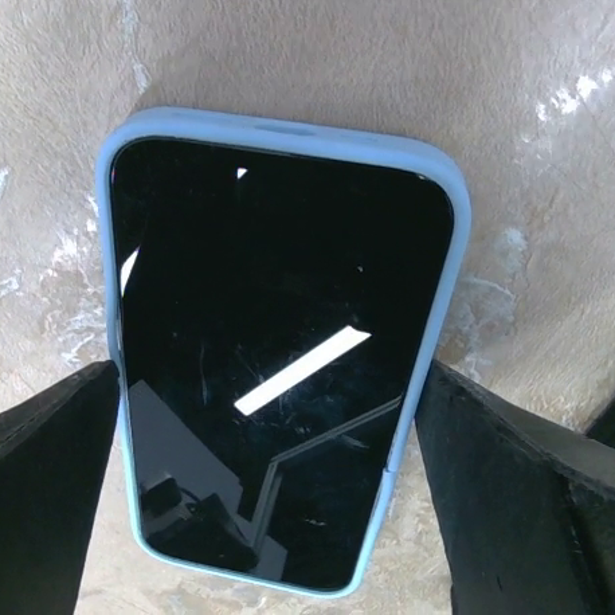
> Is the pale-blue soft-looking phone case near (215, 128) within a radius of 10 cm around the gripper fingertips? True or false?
True.
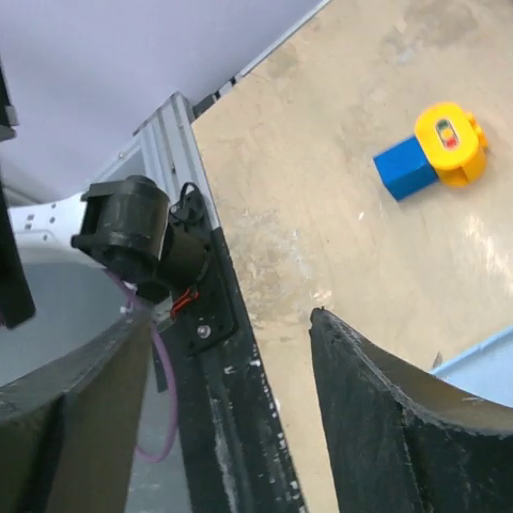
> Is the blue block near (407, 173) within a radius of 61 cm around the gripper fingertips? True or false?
True.
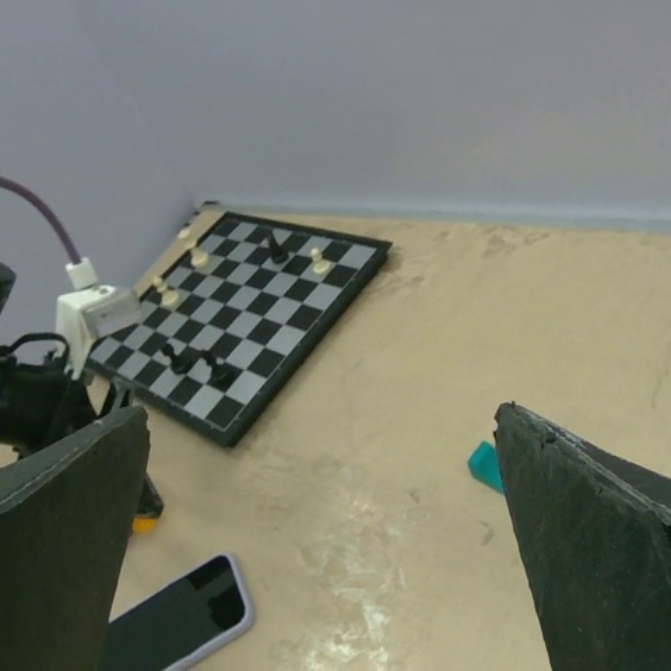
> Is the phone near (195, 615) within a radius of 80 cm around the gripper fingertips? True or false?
True.
